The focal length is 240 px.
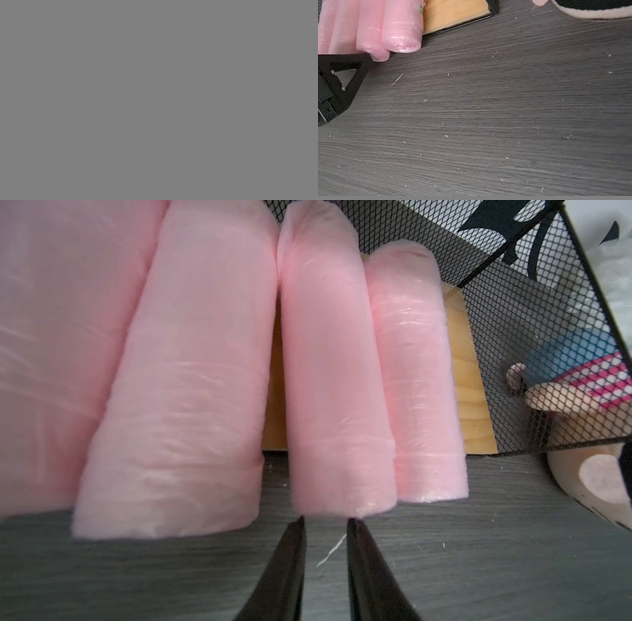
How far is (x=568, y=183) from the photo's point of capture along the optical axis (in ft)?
0.73

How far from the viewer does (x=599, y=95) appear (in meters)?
0.23

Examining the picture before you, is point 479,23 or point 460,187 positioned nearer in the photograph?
point 460,187

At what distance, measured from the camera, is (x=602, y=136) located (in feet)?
0.73

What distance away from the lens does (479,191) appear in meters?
0.25

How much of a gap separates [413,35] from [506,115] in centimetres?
13.5

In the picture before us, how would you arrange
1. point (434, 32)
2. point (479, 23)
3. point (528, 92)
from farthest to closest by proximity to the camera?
point (434, 32)
point (479, 23)
point (528, 92)

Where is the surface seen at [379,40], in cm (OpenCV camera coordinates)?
(-12.4, -7.0, 28.9)

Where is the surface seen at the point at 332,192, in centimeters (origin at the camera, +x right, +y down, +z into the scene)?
(-21.6, 13.7, 32.8)

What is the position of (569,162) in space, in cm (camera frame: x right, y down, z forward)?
(7.3, 4.9, 22.6)

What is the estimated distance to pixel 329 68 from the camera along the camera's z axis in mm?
235

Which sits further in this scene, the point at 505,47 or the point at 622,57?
the point at 505,47

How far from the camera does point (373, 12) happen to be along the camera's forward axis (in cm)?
29.5

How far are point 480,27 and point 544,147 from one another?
0.463 ft

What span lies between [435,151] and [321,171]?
226 millimetres

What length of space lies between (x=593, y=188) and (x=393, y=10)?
25.5cm

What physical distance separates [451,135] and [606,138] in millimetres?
137

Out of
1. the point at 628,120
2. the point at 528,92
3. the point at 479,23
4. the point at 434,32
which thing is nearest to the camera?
the point at 628,120

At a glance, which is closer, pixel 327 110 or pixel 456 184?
pixel 327 110

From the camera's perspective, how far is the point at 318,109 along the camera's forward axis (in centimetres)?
21.5

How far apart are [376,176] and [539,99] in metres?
0.22

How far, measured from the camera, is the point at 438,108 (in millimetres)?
289

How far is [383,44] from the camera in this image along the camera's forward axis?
0.946 ft
